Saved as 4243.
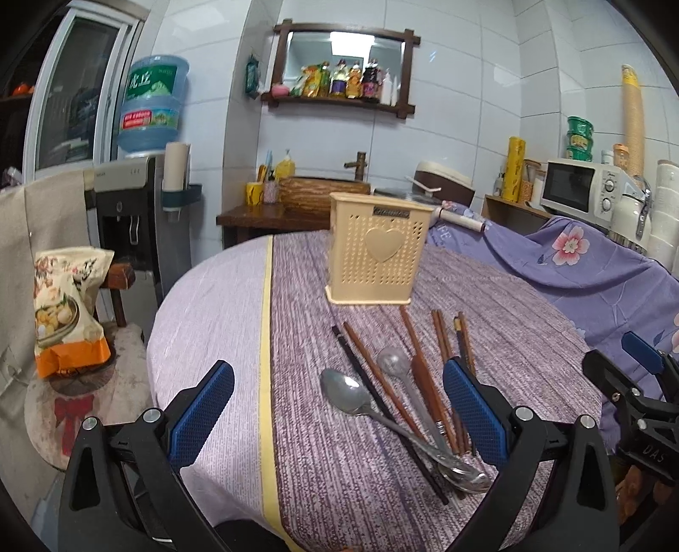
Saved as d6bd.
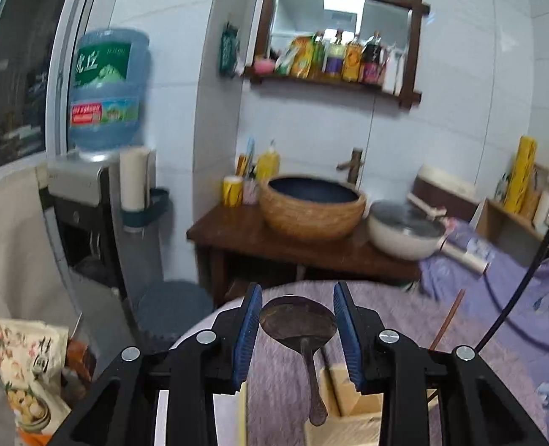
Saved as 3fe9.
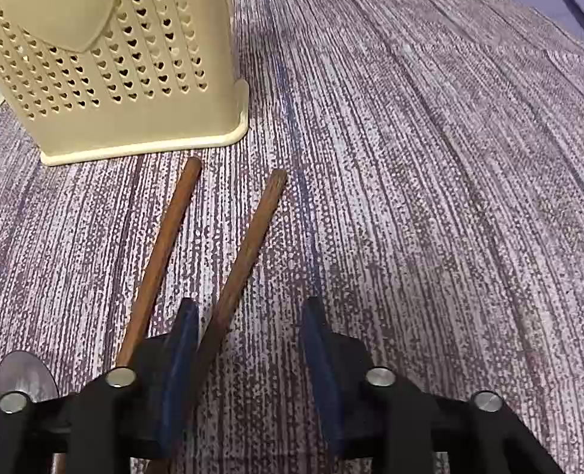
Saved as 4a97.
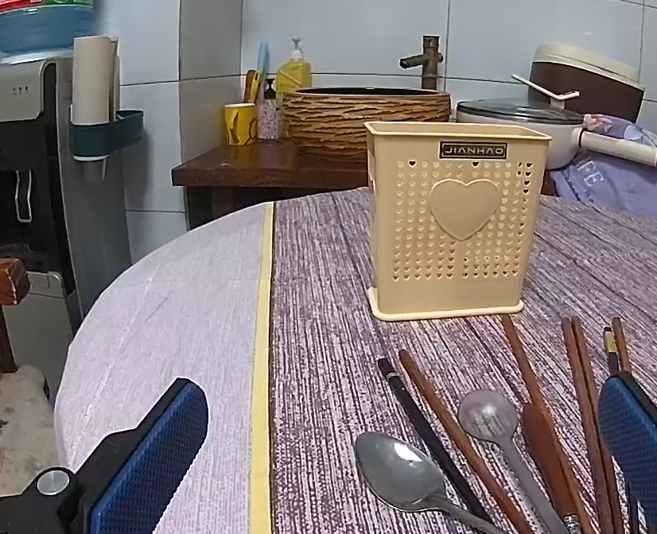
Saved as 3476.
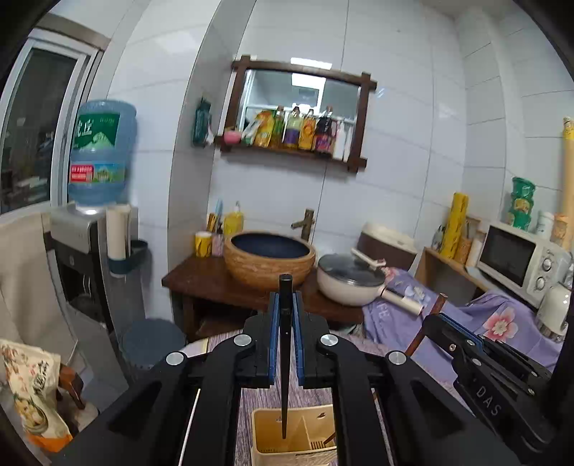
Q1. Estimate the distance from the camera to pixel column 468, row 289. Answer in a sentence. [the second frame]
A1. The range from the camera to pixel column 468, row 289 is 63.9 centimetres.

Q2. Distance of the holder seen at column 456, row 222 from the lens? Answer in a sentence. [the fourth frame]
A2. The range from the camera to the holder seen at column 456, row 222 is 36.5 centimetres.

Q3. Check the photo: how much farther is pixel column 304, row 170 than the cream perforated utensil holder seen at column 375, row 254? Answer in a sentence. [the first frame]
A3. Subtracting the depth of the cream perforated utensil holder seen at column 375, row 254 from that of pixel column 304, row 170 gives 88.8 centimetres.

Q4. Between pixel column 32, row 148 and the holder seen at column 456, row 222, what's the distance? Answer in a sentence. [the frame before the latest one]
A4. The Euclidean distance from pixel column 32, row 148 to the holder seen at column 456, row 222 measures 80.7 centimetres.

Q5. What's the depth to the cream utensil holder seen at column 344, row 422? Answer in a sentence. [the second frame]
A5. Seen from the camera, the cream utensil holder seen at column 344, row 422 lies at a depth of 19.5 centimetres.

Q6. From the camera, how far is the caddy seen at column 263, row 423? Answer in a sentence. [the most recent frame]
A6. The distance between the lens and the caddy seen at column 263, row 423 is 22.5 centimetres.

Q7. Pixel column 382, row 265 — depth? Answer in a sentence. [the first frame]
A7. Looking through the camera, pixel column 382, row 265 is about 36.9 centimetres away.

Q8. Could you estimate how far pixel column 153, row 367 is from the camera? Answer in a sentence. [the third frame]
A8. By my estimate, pixel column 153, row 367 is 8.3 centimetres from the camera.

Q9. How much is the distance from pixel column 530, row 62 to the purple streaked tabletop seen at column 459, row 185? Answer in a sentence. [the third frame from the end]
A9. Between pixel column 530, row 62 and the purple streaked tabletop seen at column 459, row 185, the distance is 17.8 centimetres.

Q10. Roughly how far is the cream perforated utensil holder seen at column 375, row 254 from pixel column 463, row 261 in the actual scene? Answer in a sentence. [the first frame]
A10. Measured in 3D, the distance from the cream perforated utensil holder seen at column 375, row 254 to pixel column 463, row 261 is 41.4 centimetres.

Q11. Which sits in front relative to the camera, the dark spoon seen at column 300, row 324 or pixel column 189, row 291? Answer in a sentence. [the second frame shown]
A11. In the comparison between the dark spoon seen at column 300, row 324 and pixel column 189, row 291, the closer to the camera is the dark spoon seen at column 300, row 324.

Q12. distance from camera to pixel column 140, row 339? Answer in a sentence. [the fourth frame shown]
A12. The camera depth at pixel column 140, row 339 is 37.4 centimetres.

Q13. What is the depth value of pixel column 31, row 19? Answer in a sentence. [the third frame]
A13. The photo places pixel column 31, row 19 at a depth of 10.9 centimetres.

